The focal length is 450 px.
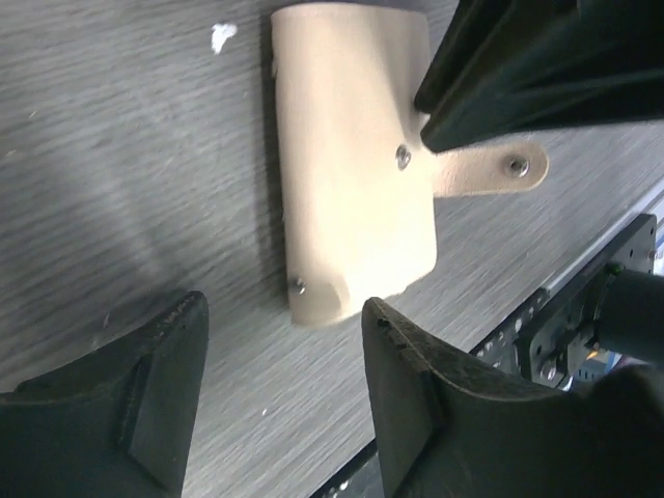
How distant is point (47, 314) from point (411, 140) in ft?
0.454

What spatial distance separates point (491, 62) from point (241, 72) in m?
0.075

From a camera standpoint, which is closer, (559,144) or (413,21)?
(413,21)

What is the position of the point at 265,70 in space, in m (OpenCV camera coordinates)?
(-0.022, -0.059, 0.148)

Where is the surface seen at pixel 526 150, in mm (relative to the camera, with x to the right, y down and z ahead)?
(81, -41, 195)

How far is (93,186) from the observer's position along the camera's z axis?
119 mm

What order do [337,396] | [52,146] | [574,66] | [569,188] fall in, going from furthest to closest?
[569,188] > [337,396] > [574,66] > [52,146]

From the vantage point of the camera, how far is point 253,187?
0.153 meters

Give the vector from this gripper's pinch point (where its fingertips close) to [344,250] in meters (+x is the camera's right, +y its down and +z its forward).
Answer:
(0.021, -0.018, 0.013)

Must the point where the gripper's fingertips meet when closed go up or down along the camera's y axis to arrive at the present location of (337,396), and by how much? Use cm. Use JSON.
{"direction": "down", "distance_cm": 4.7}

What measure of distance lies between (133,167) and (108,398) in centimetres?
8.1

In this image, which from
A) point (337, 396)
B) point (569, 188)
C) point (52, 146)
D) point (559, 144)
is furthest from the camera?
point (569, 188)

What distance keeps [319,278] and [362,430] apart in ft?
0.326

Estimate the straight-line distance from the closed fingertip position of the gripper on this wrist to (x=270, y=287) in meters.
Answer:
0.019

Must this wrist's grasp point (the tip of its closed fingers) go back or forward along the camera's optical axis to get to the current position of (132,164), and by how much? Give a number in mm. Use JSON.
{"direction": "back", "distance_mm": 23}

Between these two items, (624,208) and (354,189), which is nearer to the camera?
(354,189)

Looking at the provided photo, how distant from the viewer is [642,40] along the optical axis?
12.4 cm

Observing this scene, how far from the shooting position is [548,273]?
31.2 centimetres

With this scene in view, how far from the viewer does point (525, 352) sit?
11.76 inches

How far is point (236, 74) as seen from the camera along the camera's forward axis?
0.141 m

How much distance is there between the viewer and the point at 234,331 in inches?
6.28

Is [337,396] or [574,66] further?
[337,396]

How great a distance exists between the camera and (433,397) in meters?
0.074

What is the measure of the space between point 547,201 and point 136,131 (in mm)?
253

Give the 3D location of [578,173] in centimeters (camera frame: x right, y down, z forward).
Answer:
(16.2, -5.0, 31.2)

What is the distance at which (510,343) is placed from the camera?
0.298m

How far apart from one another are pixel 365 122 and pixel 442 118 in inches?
1.01
